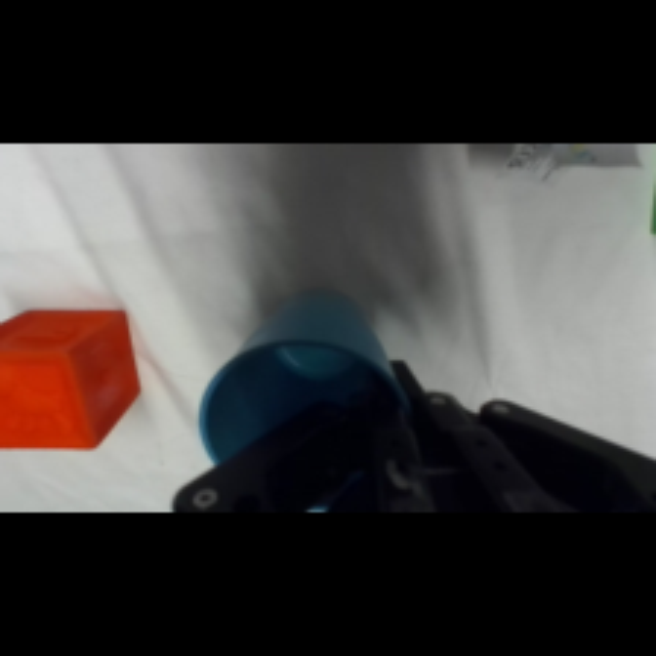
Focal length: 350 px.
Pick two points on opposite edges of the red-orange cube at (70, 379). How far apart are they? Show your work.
Real size ≈ 7.2 cm
Endpoints: (70, 311), (70, 446)
Size in pixels = 446 - 311 = 135 px
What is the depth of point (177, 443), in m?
0.239
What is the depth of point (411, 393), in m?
0.124
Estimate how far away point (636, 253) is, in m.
0.198
